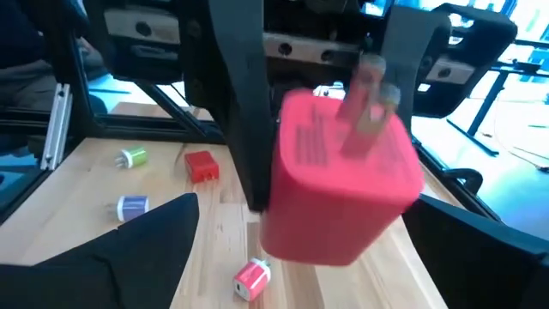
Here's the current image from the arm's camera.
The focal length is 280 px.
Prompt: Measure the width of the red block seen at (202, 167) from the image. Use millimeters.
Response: Just about 48mm.

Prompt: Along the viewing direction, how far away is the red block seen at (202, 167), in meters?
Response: Its depth is about 0.472m.

